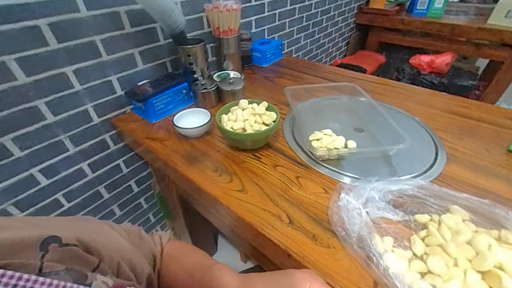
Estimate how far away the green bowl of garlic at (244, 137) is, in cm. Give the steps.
Opposite edges: (215, 122), (279, 122)
Actual span ~ 15.8 cm
Span in pixels = 279 - 215 = 64 px
Focal length ~ 230 px
Distance = focal length * actual span / span in pixels = 230 * 15.8 / 64 = 56.8 cm
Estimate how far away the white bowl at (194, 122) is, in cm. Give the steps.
Opposite edges: (172, 122), (211, 122)
Actual span ~ 10.2 cm
Span in pixels = 211 - 172 = 39 px
Distance = focal length * actual span / span in pixels = 230 * 10.2 / 39 = 60.2 cm
